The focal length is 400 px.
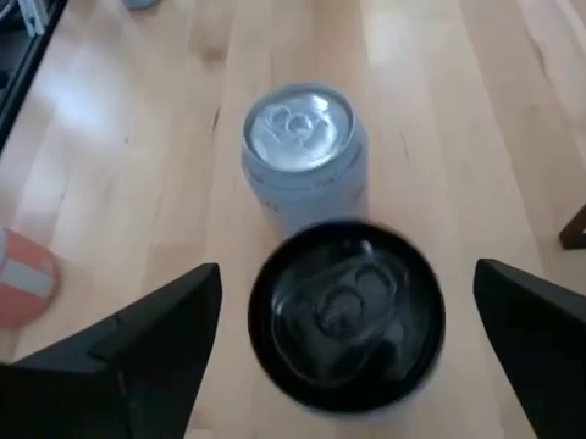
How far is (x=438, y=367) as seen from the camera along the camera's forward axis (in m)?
0.232

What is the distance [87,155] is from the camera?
1.255ft

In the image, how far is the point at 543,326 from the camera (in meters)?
0.078

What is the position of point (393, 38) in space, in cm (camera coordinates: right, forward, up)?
(9.6, 37.3, 17.3)

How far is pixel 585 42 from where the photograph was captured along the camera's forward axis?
324 millimetres

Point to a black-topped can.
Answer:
[344,314]

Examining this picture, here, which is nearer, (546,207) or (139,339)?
(139,339)

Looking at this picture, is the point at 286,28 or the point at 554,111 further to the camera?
the point at 286,28

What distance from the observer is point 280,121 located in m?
0.187

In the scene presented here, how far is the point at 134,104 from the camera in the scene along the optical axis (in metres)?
0.403

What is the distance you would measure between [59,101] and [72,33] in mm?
120

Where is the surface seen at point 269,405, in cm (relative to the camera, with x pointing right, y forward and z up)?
(-1.4, 24.3, -11.4)

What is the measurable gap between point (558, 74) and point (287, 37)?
0.251 m

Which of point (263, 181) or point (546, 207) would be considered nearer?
point (263, 181)

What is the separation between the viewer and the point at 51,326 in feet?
0.990

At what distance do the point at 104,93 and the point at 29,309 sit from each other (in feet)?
0.770

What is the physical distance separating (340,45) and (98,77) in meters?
0.263

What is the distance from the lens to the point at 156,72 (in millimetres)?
421
